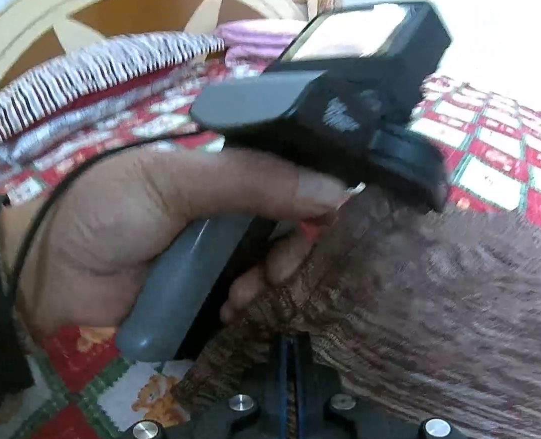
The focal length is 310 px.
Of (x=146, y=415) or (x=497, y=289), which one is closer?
(x=146, y=415)

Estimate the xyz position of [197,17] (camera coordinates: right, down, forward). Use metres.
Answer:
(-0.291, -0.805, 0.996)

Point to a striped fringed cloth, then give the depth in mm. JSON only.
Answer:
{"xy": [81, 77], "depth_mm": 491}

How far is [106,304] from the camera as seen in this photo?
109mm

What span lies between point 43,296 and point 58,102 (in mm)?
551

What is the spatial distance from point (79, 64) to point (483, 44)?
1638mm

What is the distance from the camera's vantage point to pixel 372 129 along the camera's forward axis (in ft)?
0.34

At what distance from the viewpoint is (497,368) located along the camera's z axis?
0.403 ft

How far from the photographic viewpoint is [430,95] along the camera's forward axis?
614 mm

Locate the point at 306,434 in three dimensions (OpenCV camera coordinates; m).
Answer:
(0.009, 0.054, 0.064)

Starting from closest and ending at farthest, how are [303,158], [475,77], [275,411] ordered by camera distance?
[275,411]
[303,158]
[475,77]

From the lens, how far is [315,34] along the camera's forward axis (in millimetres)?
146

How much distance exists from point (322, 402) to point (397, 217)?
167 millimetres

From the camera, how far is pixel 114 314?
0.11 m

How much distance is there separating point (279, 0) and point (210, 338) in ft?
5.19

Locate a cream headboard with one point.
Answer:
(6, 66)

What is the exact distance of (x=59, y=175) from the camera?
0.36 meters

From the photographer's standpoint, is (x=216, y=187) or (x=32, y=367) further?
(x=32, y=367)

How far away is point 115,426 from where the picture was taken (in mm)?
114
